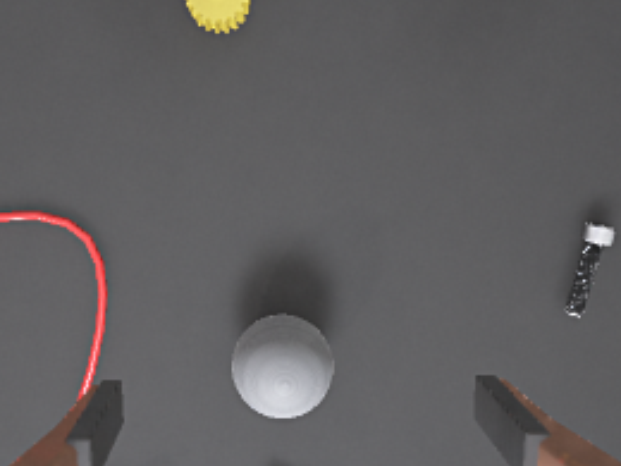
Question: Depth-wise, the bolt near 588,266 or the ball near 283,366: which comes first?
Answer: ball

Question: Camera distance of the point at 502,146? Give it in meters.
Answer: 0.269

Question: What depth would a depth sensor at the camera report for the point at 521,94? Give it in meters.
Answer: 0.266

